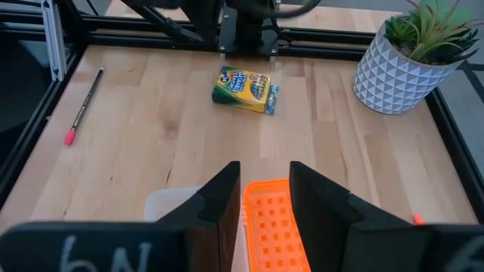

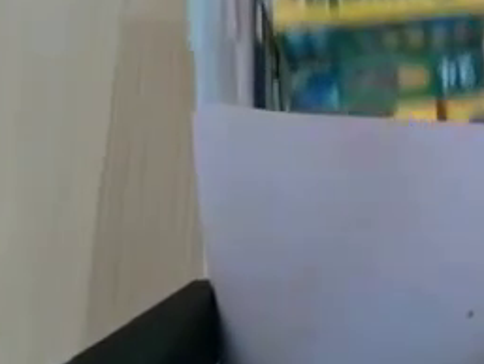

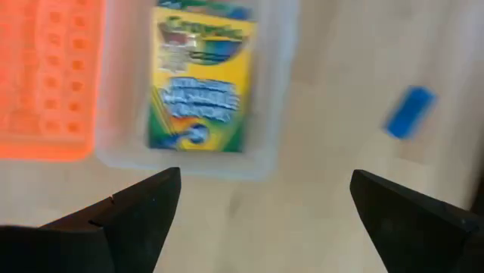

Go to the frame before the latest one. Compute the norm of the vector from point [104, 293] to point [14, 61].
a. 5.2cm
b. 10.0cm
b

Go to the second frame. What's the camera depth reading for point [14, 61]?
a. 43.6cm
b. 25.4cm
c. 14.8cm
b

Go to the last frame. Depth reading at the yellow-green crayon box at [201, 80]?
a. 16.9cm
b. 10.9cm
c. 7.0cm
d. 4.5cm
a

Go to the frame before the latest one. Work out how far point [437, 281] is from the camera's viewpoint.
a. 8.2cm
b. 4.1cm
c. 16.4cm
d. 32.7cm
a

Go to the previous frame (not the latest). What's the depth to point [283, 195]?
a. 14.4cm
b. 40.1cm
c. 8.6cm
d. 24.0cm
c

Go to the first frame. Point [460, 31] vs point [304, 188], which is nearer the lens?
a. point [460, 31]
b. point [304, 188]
b

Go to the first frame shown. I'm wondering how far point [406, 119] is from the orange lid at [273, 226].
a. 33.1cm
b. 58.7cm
a

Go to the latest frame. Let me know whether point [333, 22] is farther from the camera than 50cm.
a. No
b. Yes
a

